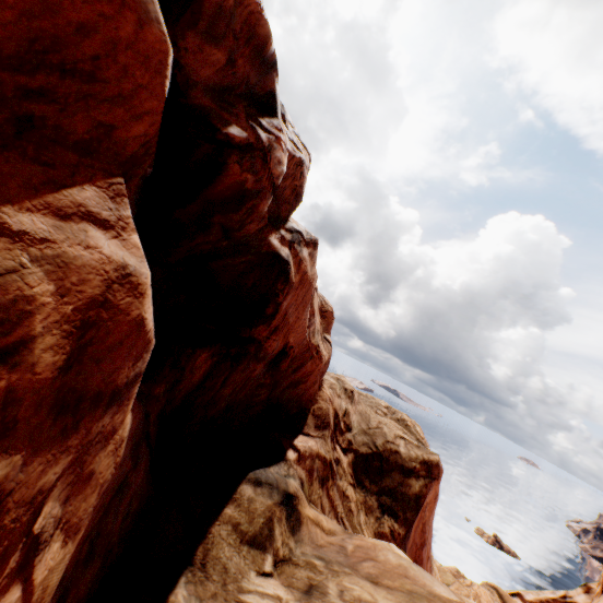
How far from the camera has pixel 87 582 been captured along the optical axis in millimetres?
4468

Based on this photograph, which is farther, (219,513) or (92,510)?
(219,513)

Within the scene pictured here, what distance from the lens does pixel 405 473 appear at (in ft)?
47.7

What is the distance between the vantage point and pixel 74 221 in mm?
3491

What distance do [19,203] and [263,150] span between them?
5485 mm

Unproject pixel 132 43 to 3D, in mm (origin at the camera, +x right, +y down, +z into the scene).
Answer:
(-1797, -2734, 3746)

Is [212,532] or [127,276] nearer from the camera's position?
[127,276]

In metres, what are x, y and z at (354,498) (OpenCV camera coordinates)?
(1.96, 7.37, 12.85)

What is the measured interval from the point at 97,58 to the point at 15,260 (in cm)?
232

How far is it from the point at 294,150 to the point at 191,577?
9.97 metres

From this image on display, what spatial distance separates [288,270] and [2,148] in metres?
6.31

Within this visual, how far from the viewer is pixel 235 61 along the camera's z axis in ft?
22.6

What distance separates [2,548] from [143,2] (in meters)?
5.36

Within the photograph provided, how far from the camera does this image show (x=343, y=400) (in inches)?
682

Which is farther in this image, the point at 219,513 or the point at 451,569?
the point at 451,569

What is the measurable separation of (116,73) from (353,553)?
9647 mm

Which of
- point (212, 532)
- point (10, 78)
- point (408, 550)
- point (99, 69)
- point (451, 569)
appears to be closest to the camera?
point (10, 78)

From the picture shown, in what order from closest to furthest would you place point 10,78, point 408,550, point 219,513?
point 10,78 → point 219,513 → point 408,550

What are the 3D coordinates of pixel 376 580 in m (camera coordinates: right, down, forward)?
(1.46, 5.49, 6.73)

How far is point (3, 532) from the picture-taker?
106 inches

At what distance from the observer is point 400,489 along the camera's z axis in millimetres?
13878

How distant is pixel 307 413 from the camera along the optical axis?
1273cm

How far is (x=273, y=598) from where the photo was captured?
19.0ft
